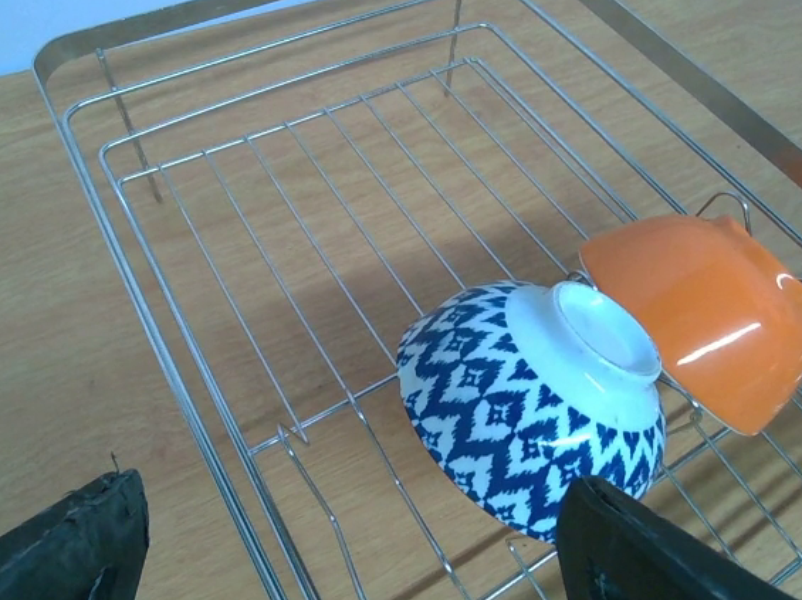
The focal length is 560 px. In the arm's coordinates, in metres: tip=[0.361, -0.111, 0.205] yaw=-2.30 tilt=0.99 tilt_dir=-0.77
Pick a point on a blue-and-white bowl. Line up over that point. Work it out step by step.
Blue-and-white bowl: pixel (523, 399)
Going straight down, the gripper lands at: (323, 589)
Gap right in the picture: about 0.062 m
Gap up in the picture: about 0.050 m
Picture right, in the arm's axes = (cos(yaw), sin(yaw)) = (cos(-2.30), sin(-2.30)) = (-0.666, -0.746)
Picture up, in the arm's axes = (-sin(yaw), cos(yaw)) = (0.746, -0.666)
Move = gap right * picture right + gap up * picture up = 0.062 * (-0.666, -0.746) + 0.050 * (0.746, -0.666) = (-0.004, -0.080) m
Goal = tip + move = (0.361, -0.111) + (-0.004, -0.080) = (0.357, -0.191) m
Distance to move = sqrt((-0.004)^2 + (-0.080)^2) = 0.080 m
Lined up to begin with (within 0.02 m)? 0.080 >= 0.02, so no
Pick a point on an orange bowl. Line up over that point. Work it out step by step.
Orange bowl: pixel (709, 321)
Going straight down, the gripper lands at: (323, 589)
Gap right in the picture: about 0.153 m
Gap up in the picture: about 0.095 m
Picture right, in the arm's axes = (cos(yaw), sin(yaw)) = (cos(-2.30), sin(-2.30)) = (-0.666, -0.746)
Picture up, in the arm's axes = (-sin(yaw), cos(yaw)) = (0.746, -0.666)
Move = gap right * picture right + gap up * picture up = 0.153 * (-0.666, -0.746) + 0.095 * (0.746, -0.666) = (-0.031, -0.177) m
Goal = tip + move = (0.361, -0.111) + (-0.031, -0.177) = (0.330, -0.288) m
Distance to move = sqrt((-0.031)^2 + (-0.177)^2) = 0.180 m
Lined up to begin with (within 0.02 m)? 0.180 >= 0.02, so no
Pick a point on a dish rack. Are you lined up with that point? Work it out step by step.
Dish rack: pixel (97, 129)
Going straight down, the gripper lands at: (323, 589)
Gap right in the picture: about -0.175 m
Gap up in the picture: about 0.293 m
Picture right, in the arm's axes = (cos(yaw), sin(yaw)) = (cos(-2.30), sin(-2.30)) = (-0.666, -0.746)
Picture up, in the arm's axes = (-sin(yaw), cos(yaw)) = (0.746, -0.666)
Move = gap right * picture right + gap up * picture up = -0.175 * (-0.666, -0.746) + 0.293 * (0.746, -0.666) = (0.335, -0.065) m
Goal = tip + move = (0.361, -0.111) + (0.335, -0.065) = (0.696, -0.176) m
Distance to move = sqrt(0.335^2 + (-0.065)^2) = 0.341 m
Lined up (within 0.02 m)? 0.341 >= 0.02, so no
